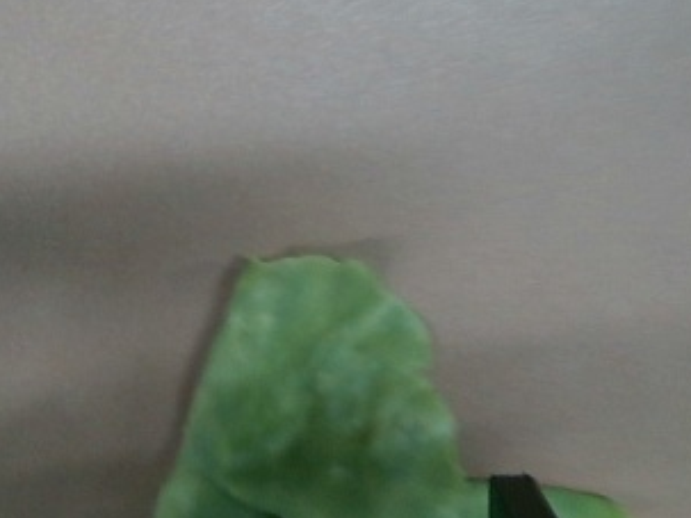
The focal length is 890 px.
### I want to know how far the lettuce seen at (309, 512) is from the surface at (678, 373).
Looks like 9.1 centimetres.

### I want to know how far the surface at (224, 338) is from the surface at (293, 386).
Looks like 1.9 centimetres.

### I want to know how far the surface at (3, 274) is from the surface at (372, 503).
Looks like 9.8 centimetres.

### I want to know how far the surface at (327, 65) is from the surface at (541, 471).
Looks like 10.7 centimetres.

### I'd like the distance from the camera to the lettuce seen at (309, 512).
20.4 centimetres or so.

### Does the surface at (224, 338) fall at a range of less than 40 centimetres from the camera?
yes

